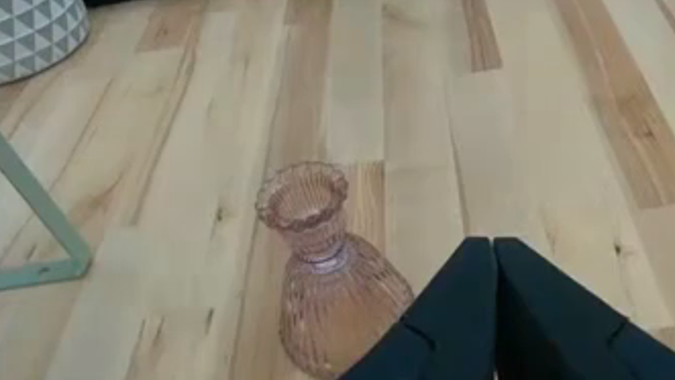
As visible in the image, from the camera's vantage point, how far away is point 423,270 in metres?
0.35

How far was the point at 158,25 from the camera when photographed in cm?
63.5

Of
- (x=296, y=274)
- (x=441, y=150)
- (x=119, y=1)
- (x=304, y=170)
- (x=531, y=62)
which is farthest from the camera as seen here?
(x=119, y=1)

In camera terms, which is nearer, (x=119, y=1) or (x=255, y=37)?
(x=255, y=37)

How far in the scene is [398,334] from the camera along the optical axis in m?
0.07

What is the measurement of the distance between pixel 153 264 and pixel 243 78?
0.19 m

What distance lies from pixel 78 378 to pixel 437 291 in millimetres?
321

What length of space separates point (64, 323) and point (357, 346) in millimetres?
173

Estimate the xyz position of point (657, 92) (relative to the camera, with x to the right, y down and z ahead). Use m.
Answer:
(0.209, -0.063, 0.405)

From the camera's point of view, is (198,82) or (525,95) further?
(198,82)

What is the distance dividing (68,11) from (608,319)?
2.082 feet

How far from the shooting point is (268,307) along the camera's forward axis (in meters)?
0.36

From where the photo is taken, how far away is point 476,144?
1.353 ft

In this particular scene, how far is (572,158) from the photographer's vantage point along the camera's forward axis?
1.254ft

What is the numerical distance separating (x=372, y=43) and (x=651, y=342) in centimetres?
48.0

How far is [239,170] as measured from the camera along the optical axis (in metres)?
0.45

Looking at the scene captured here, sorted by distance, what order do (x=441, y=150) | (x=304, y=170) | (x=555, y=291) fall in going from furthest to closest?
(x=441, y=150)
(x=304, y=170)
(x=555, y=291)

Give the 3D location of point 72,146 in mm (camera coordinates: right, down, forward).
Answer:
(-193, -33, 518)

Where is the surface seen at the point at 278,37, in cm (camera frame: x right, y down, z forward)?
(-4.9, -12.9, 57.0)

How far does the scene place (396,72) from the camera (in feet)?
1.61

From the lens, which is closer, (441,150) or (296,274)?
(296,274)

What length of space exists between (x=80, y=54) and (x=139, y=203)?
9.55 inches

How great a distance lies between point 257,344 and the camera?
345 mm
